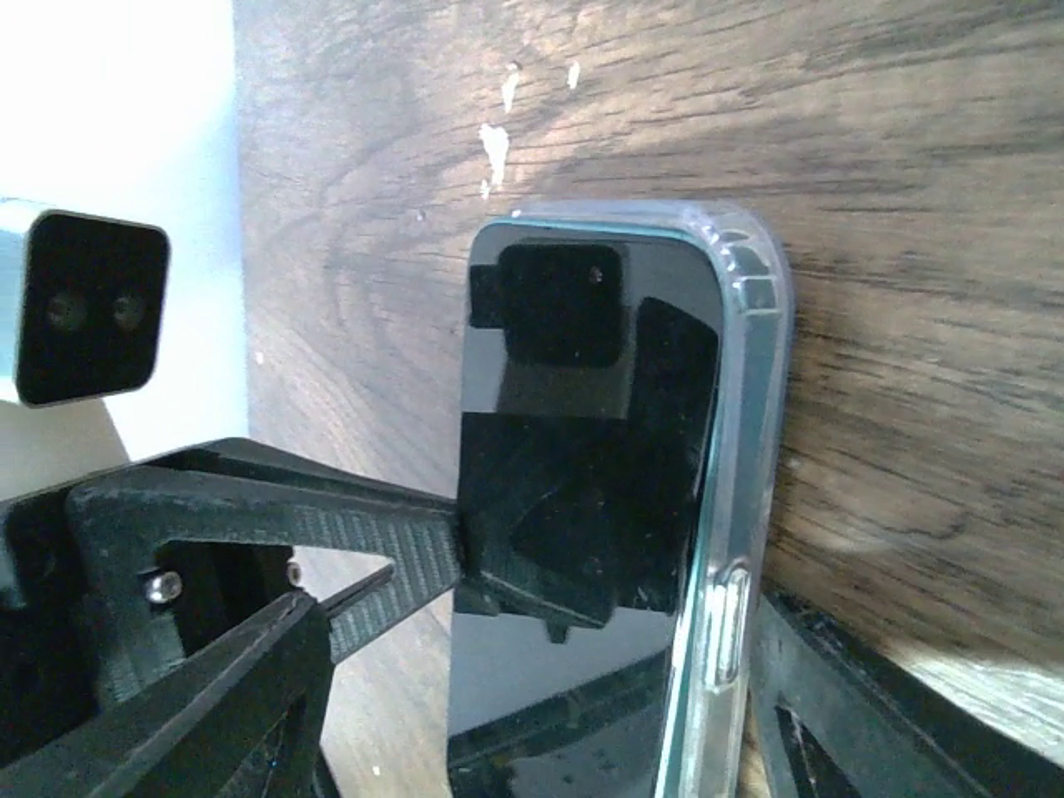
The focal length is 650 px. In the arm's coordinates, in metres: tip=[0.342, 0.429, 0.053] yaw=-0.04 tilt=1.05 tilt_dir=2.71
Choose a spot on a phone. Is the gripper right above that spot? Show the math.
Phone: pixel (629, 323)
Where the gripper would land: (626, 608)
Offset right in the picture: about 0.002 m
Offset up in the picture: about 0.045 m
Picture right, in the arm's axes = (cos(yaw), sin(yaw)) = (cos(-0.04), sin(-0.04)) = (0.999, -0.040)
Picture up, in the arm's axes = (-sin(yaw), cos(yaw)) = (0.040, 0.999)
Move = offset right * picture right + offset up * picture up = 0.002 * (0.999, -0.040) + 0.045 * (0.040, 0.999) = (0.004, 0.045) m
Goal = tip + move = (0.342, 0.429) + (0.004, 0.045) = (0.346, 0.474) m
Distance to move = sqrt(0.004^2 + 0.045^2) = 0.045 m
Lined up (within 0.02 m)? 0.045 >= 0.02, so no
